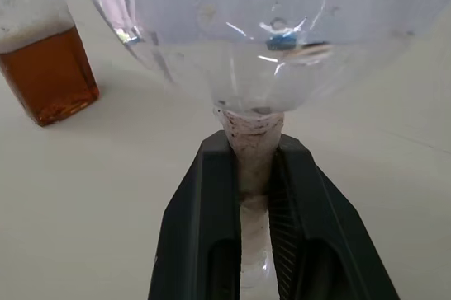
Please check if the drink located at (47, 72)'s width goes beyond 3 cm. Yes
